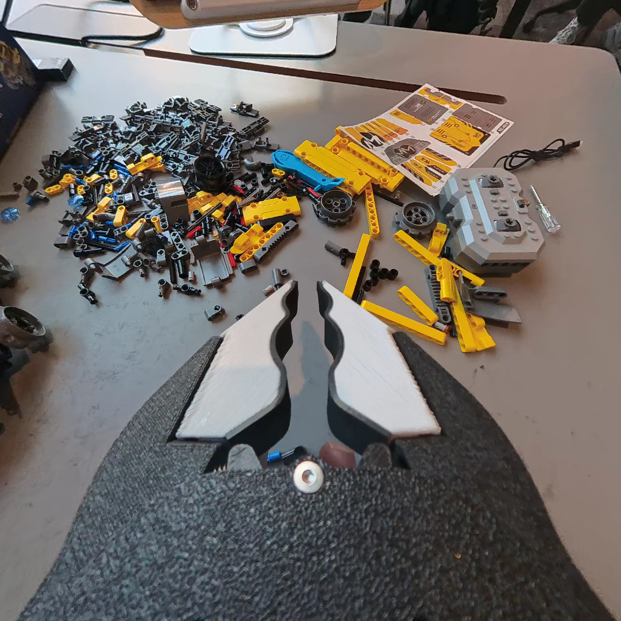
Tell me the distance from the viewpoint to the point at <517, 389>. (in m) Roughly is fine.
0.20 m
Let me know the depth of the point at <108, 375>. (in m) Roughly is fine.
0.20 m
how far away is the point at <1, 234> from the camera in this shot
(in m) Roughly is fine.
0.26 m
Out of the point at <83, 478> and the point at <611, 340>, which is closer in?
The point at <83, 478>
Quick check: how far is the point at <83, 478> from the point at <108, 375>? (in m) Roughly is fine.
0.07 m
i need the depth for the point at <11, 522>
(in m) Roughly is fine.
0.17 m
Measure how far the point at <11, 522> and the point at <1, 234> are from each other. (in m) Roughly is fine.
0.26 m
